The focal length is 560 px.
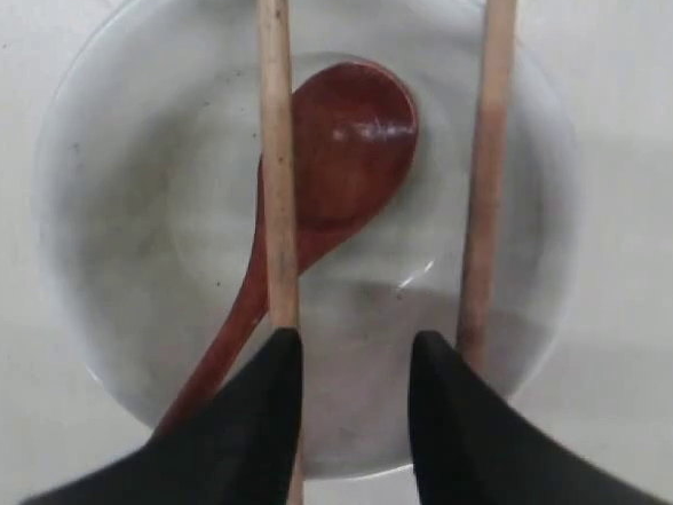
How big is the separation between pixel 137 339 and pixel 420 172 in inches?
3.75

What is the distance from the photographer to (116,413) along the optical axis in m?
0.21

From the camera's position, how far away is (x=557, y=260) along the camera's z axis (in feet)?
0.44

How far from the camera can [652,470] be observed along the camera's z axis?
20.4 cm

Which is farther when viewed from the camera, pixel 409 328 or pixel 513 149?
pixel 409 328

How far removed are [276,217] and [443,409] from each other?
6.3 centimetres

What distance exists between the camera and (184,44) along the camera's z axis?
14.4cm

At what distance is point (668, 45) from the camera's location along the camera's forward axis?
0.16m

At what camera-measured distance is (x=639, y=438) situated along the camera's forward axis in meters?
0.20

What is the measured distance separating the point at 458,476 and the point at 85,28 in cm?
16.8

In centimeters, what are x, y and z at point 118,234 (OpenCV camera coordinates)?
(-6.0, -0.5, 15.6)

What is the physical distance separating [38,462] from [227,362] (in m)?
0.12

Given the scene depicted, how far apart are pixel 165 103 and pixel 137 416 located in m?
0.08

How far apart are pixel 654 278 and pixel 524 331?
7.2 cm

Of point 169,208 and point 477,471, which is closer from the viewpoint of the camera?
point 477,471

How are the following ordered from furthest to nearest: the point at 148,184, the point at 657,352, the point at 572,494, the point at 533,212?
1. the point at 657,352
2. the point at 148,184
3. the point at 533,212
4. the point at 572,494

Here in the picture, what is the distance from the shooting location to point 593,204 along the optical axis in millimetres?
179

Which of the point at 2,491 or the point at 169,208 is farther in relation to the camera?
the point at 2,491

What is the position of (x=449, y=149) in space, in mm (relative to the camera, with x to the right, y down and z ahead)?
(34, -31, 170)

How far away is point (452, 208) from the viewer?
17.4cm

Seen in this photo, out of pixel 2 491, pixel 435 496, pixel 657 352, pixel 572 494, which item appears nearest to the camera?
pixel 572 494

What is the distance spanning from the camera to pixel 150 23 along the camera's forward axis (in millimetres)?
136

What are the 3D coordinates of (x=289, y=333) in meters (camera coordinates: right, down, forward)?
(-0.010, 0.016, 0.114)
